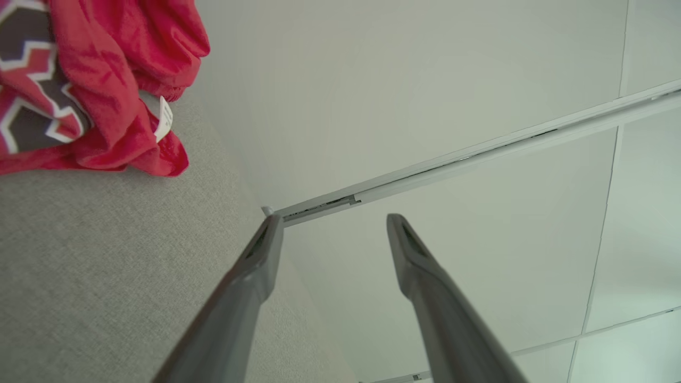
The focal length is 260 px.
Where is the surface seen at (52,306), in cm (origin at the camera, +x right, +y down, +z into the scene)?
(-14.5, 5.2, 12.2)

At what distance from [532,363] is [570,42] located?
4.538 ft

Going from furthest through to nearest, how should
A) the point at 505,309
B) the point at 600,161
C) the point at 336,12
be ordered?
the point at 505,309
the point at 600,161
the point at 336,12

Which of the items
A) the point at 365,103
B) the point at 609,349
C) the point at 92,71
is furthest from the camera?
the point at 609,349

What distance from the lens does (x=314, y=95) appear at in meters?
0.646

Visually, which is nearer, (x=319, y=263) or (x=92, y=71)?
(x=92, y=71)

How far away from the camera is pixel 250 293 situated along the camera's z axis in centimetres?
7.6

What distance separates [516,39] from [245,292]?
80.2 cm

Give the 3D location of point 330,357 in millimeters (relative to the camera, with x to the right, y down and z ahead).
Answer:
(-21, 302, 505)

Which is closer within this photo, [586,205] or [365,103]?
[365,103]

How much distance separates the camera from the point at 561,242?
0.885 metres

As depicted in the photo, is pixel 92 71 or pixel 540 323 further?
pixel 540 323

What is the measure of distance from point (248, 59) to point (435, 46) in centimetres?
43.9

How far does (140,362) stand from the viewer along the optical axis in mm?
155

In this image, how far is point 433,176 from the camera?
0.755 meters

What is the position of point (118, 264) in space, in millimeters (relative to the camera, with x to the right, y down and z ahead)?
(-142, 39, 162)

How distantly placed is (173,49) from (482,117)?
0.705m

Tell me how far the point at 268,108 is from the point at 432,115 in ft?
1.385

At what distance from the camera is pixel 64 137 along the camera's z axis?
116 mm

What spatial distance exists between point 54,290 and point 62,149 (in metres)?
0.074

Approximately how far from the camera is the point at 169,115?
194mm

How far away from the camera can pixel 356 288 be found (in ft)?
3.096

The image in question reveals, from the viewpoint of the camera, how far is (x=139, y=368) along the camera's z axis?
6.03 inches
